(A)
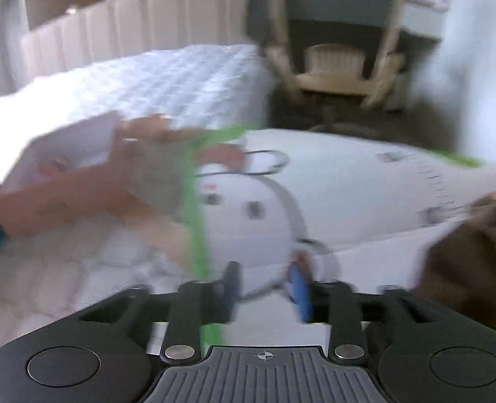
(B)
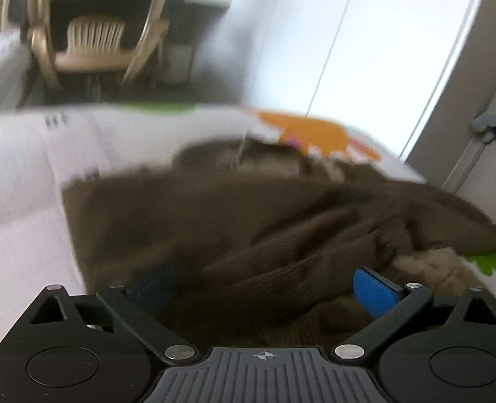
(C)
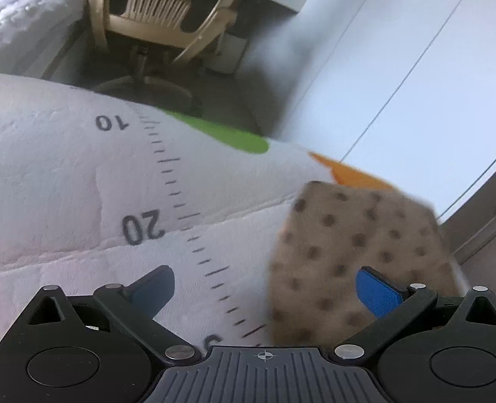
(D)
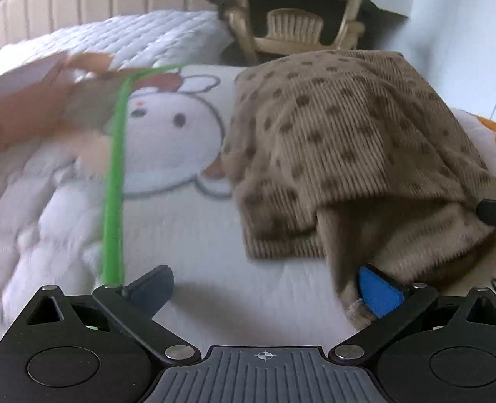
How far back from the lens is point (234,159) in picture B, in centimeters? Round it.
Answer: 27 cm.
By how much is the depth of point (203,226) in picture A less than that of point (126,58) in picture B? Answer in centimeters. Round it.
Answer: 53 cm.
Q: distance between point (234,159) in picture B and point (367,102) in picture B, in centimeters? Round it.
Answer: 65 cm.
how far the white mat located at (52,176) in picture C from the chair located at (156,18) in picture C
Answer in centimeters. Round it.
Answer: 78 cm.
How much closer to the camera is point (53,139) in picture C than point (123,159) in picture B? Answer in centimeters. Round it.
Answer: 6 cm.
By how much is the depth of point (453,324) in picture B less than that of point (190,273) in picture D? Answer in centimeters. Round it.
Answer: 10 cm.
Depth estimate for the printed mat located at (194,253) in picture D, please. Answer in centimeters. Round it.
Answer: 17 cm.
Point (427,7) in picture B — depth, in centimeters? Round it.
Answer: 49 cm.
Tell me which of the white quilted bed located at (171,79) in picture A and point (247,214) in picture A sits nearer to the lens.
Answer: Point (247,214) in picture A.
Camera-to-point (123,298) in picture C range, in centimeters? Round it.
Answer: 9 cm.
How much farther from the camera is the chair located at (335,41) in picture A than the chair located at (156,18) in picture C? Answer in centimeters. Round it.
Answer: 16 cm.
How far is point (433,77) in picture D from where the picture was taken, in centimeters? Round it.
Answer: 104 cm.
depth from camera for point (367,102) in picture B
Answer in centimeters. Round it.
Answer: 75 cm.
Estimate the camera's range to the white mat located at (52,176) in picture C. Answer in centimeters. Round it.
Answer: 17 cm.
